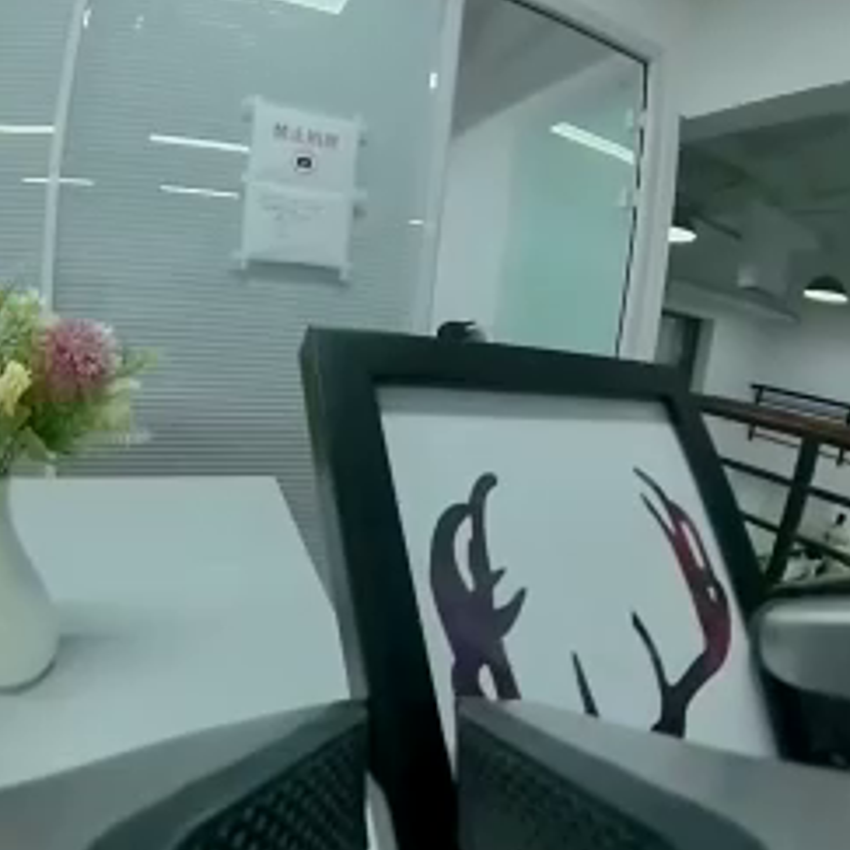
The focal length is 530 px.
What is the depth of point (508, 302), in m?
2.670
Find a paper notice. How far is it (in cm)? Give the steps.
Location: (295, 204)
Opposite edges: (245, 182), (357, 194)
Apparent size = sqrt((357 - 245)^2 + (194 - 182)^2) = 113 px
Actual size ≈ 32.6 cm
Depth = focal length * actual size / apparent size = 530 * 32.6 / 113 = 152.9 cm
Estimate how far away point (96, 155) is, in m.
1.207
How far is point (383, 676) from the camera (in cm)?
11.2
